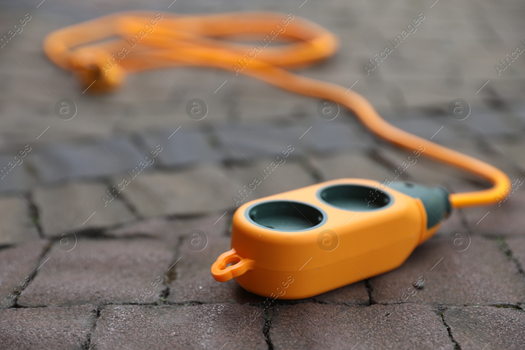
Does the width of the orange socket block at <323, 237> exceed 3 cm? Yes
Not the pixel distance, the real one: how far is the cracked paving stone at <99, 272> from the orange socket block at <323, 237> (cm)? 15.7 cm
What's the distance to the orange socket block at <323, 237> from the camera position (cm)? 40.9 cm
